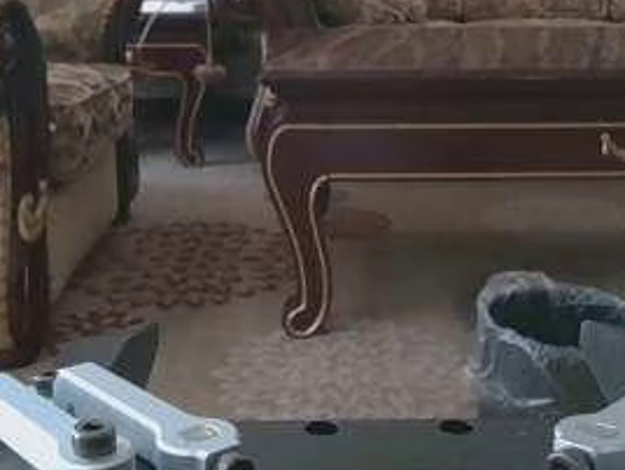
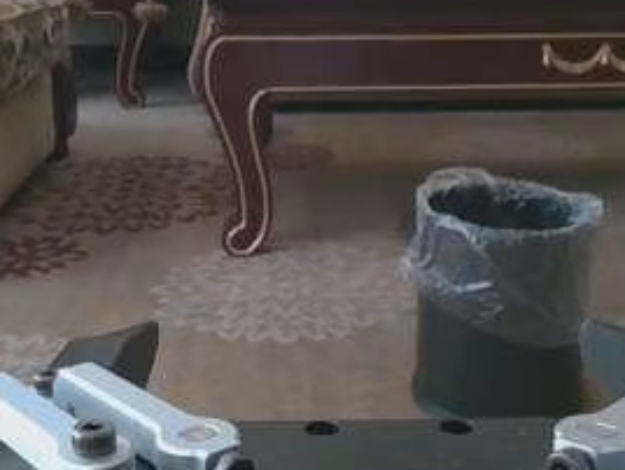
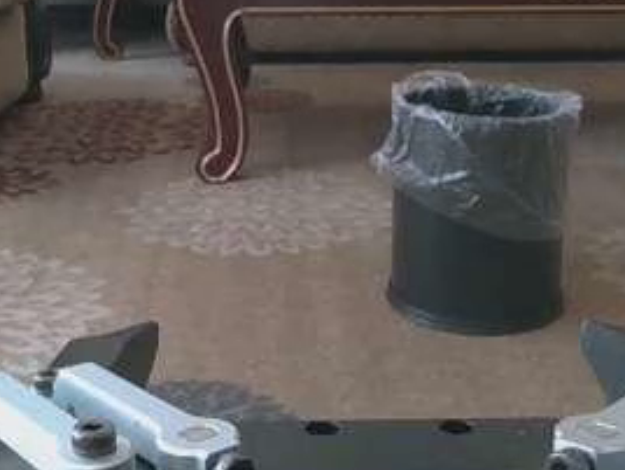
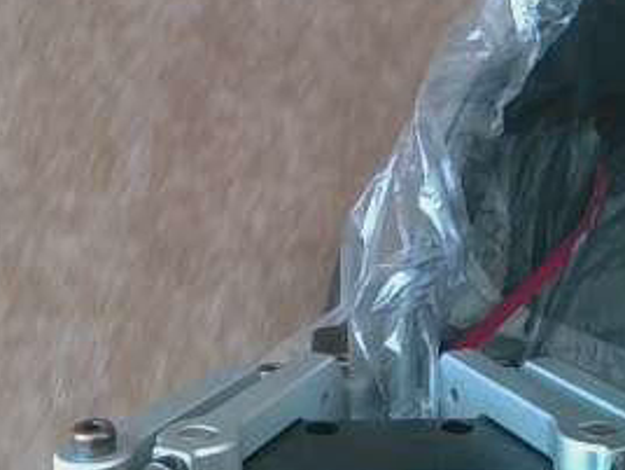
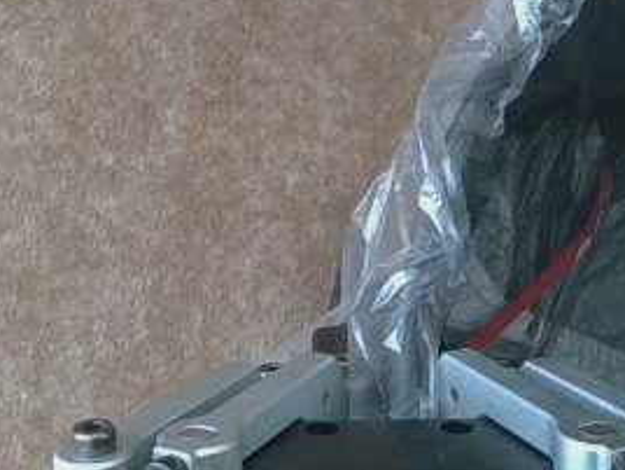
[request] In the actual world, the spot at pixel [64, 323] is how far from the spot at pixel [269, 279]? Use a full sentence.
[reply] The spot at pixel [64, 323] and the spot at pixel [269, 279] are 0.1 m apart.
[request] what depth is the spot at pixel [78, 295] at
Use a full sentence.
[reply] The spot at pixel [78, 295] lies at roughly 0.4 m from the camera.
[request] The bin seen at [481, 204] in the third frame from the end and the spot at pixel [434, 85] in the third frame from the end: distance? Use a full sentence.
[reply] The distance from the bin seen at [481, 204] in the third frame from the end to the spot at pixel [434, 85] in the third frame from the end is 0.2 m.
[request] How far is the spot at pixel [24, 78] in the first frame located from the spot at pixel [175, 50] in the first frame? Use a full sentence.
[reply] distance from the spot at pixel [24, 78] in the first frame to the spot at pixel [175, 50] in the first frame is roughly 1.4 m
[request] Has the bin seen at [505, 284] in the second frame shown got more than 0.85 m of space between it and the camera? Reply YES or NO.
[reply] YES
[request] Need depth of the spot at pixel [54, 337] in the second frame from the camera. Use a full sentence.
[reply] Measured from the camera, the spot at pixel [54, 337] in the second frame is 1.4 m away.
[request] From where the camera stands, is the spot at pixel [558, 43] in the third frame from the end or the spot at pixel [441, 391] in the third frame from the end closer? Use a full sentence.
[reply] Depth-wise, of the spot at pixel [558, 43] in the third frame from the end and the spot at pixel [441, 391] in the third frame from the end, the nearer is the spot at pixel [441, 391] in the third frame from the end.
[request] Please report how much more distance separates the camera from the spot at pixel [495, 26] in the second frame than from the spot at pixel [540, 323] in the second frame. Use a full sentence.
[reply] The range offset of the spot at pixel [495, 26] in the second frame beyond the spot at pixel [540, 323] in the second frame is 0.5 m.
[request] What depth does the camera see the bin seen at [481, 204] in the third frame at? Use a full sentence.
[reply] The depth of the bin seen at [481, 204] in the third frame is 1.0 m.
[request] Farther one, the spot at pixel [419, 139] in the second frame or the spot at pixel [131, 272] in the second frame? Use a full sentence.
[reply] Between the spot at pixel [419, 139] in the second frame and the spot at pixel [131, 272] in the second frame, the more distant from the lens is the spot at pixel [419, 139] in the second frame.
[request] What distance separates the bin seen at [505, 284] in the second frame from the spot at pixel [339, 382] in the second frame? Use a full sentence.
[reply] A straight line from the bin seen at [505, 284] in the second frame to the spot at pixel [339, 382] in the second frame would be 0.3 m long.
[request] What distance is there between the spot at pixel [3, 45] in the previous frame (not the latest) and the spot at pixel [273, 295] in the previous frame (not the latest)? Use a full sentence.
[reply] Measured in 3D, the distance from the spot at pixel [3, 45] in the previous frame (not the latest) to the spot at pixel [273, 295] in the previous frame (not the latest) is 0.2 m.
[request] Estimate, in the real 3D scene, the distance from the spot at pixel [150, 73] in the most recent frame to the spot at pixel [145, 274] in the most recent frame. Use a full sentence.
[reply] The straight-line distance between the spot at pixel [150, 73] in the most recent frame and the spot at pixel [145, 274] in the most recent frame is 0.1 m.
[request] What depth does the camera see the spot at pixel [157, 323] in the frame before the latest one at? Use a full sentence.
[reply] Relative to the camera, the spot at pixel [157, 323] in the frame before the latest one sits at a depth of 0.4 m.
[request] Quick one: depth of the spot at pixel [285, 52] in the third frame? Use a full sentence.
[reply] Measured from the camera, the spot at pixel [285, 52] in the third frame is 2.8 m away.
